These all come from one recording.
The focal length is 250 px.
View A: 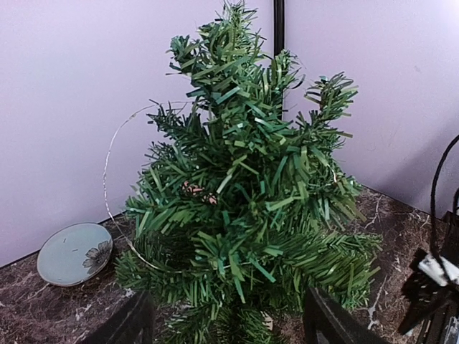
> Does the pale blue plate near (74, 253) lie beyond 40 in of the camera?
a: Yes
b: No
b
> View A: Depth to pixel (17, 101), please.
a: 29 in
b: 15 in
b
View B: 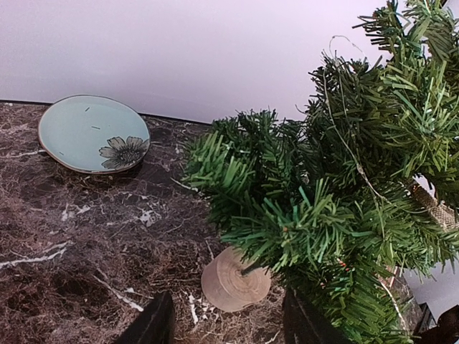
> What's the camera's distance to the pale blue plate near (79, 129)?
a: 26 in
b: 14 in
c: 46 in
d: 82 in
b
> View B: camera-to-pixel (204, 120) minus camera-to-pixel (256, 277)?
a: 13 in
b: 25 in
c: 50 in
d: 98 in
a
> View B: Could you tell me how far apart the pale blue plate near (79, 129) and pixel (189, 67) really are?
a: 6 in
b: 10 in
b
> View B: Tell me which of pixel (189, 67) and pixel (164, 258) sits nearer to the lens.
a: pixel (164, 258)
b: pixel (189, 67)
a
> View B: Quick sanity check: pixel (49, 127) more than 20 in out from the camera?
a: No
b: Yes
a
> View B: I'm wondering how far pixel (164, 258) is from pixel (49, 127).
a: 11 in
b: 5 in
a
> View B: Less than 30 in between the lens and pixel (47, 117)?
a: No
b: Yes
b
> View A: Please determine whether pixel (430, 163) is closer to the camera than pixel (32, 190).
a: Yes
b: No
b
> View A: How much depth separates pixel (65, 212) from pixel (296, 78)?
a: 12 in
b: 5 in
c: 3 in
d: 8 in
a
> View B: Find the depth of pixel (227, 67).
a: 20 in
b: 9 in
a
